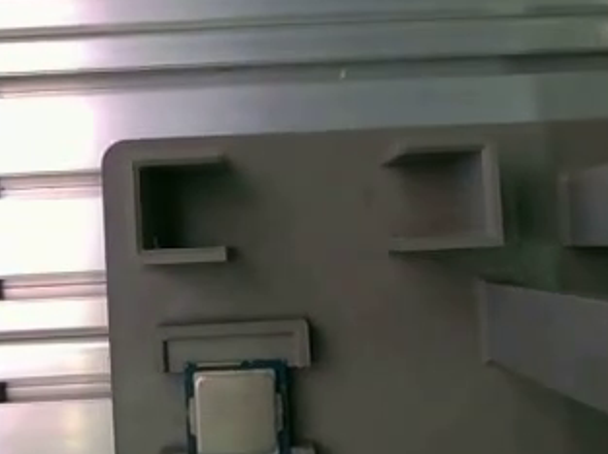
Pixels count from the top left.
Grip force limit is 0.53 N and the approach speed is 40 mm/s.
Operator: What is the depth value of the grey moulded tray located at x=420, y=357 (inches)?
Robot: 11.8 in
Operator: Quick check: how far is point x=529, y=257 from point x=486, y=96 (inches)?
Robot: 2.6 in
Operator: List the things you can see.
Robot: grey moulded tray, computer processor chip, grooved metal surface, grey gripper fingers
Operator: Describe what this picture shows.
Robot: A processor chip with a metal lid sits in a slot of a grey moulded tray on a grooved metal surface, with grey gripper fingers reaching in from the right.
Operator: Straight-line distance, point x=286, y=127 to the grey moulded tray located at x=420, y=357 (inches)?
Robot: 4.1 in
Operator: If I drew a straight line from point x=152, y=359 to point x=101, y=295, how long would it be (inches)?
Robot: 1.3 in
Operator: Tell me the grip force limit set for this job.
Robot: The grip force limit is 0.53 N.
